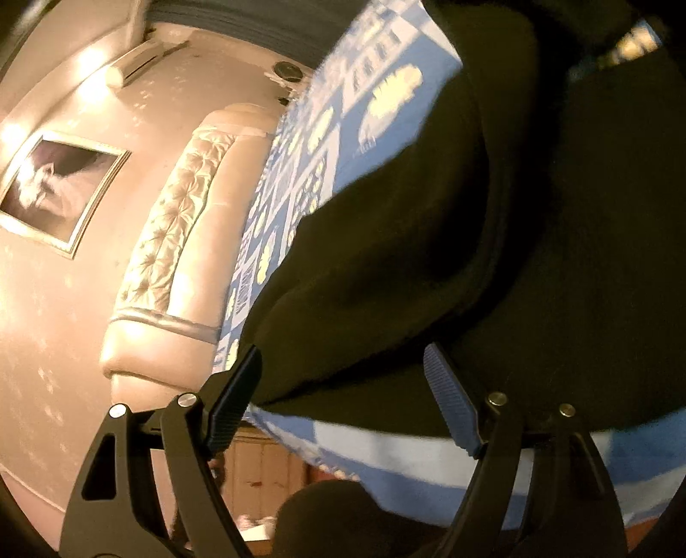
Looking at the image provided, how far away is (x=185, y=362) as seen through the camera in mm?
898

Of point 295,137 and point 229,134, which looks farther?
point 229,134

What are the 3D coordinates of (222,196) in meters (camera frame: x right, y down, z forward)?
(-0.630, -0.416, 1.233)

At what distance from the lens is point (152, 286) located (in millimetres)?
960

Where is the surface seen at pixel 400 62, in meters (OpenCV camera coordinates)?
(0.079, -0.290, 0.265)

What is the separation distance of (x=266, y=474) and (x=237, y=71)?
130.52 inches

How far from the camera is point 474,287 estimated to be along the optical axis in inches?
4.29

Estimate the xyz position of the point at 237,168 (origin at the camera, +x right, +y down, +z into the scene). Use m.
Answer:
(-0.596, -0.605, 1.320)

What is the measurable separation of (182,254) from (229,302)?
0.355m

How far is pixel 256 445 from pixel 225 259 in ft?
2.772

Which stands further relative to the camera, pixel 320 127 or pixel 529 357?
pixel 320 127

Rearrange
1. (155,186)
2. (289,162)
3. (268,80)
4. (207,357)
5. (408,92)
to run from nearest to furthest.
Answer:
(408,92)
(289,162)
(207,357)
(155,186)
(268,80)

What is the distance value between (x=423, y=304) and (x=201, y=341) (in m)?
1.063

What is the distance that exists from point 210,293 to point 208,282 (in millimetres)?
52

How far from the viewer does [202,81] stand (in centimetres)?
175.6

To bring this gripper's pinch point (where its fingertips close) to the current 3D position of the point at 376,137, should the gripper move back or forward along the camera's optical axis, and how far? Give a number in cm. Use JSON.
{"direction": "forward", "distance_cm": 13.1}

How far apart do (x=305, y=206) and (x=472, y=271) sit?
1.192 feet

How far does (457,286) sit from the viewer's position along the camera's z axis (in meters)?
0.116

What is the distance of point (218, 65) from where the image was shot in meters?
1.917

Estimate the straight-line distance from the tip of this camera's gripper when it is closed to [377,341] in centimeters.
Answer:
2.5

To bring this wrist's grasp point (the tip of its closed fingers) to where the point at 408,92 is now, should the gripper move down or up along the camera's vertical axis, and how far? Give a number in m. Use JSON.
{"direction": "up", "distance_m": 0.232}

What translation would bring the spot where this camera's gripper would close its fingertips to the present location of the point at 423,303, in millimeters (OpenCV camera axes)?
(40, -22, 1)

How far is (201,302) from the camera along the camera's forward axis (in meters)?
1.003

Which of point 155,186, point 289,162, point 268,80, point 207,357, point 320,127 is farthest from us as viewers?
point 268,80

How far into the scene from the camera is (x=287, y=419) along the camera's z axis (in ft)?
0.831

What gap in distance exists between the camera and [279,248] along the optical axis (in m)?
0.533

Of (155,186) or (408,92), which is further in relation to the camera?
(155,186)
